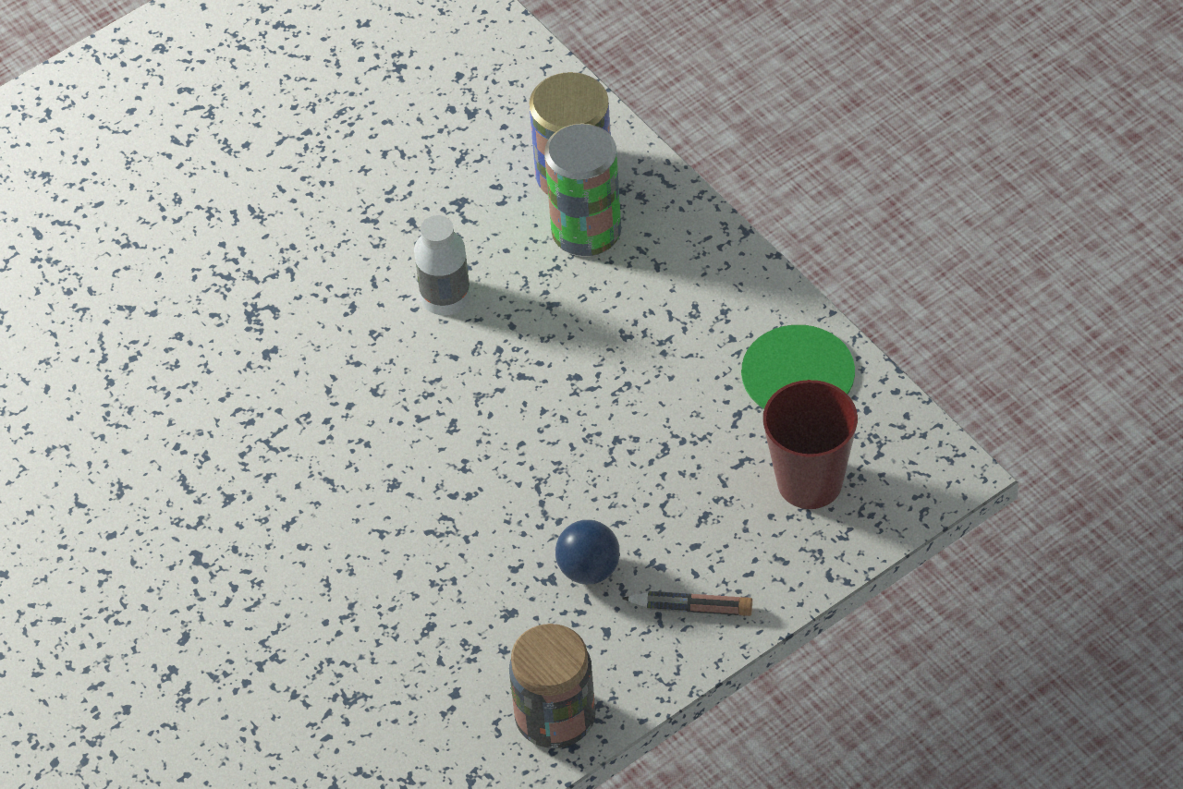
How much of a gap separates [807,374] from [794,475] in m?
0.160

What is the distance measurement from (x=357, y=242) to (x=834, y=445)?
0.515m

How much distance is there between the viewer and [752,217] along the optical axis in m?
4.567

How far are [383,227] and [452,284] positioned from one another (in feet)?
0.438

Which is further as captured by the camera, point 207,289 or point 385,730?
point 207,289

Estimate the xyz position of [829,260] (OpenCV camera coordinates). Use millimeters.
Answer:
(291, -164, 4523)

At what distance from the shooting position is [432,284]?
3.395 meters

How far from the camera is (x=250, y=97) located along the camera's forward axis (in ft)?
11.807

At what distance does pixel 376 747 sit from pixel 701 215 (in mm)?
641

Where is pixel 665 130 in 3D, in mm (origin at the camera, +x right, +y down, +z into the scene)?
(94, -332, 4656)

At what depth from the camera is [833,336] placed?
339.1 centimetres

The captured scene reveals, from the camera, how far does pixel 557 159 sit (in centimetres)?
337.7

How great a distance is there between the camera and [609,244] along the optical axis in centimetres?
345.8

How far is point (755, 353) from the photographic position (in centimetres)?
338.4

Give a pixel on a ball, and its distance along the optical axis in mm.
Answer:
[587, 552], 3205 mm

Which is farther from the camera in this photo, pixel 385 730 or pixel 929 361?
pixel 929 361

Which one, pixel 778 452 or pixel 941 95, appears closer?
pixel 778 452

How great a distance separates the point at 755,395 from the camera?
3.355 m

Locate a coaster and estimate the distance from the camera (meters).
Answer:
[795,360], 3.377 meters
